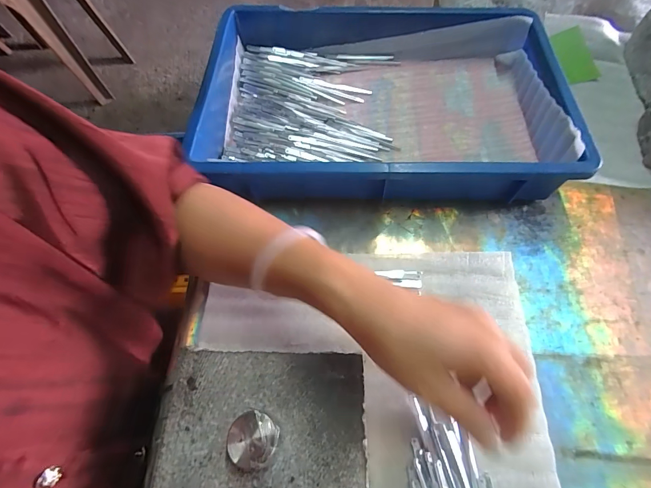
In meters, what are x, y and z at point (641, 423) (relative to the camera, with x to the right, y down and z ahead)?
(0.278, 0.158, 0.297)

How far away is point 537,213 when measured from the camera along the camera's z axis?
15.76 inches

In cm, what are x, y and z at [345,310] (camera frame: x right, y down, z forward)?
(1.2, 4.0, 21.3)

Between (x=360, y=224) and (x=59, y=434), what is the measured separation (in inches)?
12.01

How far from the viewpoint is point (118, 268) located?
323 mm

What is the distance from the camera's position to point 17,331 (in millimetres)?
207

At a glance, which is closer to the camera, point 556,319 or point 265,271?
point 265,271

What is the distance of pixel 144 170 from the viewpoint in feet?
0.805

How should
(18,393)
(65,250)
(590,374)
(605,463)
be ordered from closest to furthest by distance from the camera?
1. (18,393)
2. (65,250)
3. (605,463)
4. (590,374)

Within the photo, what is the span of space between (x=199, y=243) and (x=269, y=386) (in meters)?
0.125

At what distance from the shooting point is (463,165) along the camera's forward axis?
34.3 cm

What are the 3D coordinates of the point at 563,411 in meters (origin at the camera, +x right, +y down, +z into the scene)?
(0.214, 0.149, 0.306)

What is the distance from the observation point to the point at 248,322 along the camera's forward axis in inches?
14.16

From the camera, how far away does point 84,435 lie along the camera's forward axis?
0.237m

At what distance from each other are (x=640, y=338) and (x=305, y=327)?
1.081ft

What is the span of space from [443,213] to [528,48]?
0.275 meters

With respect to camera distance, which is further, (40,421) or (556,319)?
(556,319)

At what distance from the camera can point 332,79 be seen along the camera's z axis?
0.504 meters

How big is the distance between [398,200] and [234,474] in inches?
12.14

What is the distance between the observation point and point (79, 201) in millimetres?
237

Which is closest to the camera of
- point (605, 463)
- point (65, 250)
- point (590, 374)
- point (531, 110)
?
point (65, 250)

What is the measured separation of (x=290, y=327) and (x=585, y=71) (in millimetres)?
581

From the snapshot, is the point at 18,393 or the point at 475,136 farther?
the point at 475,136
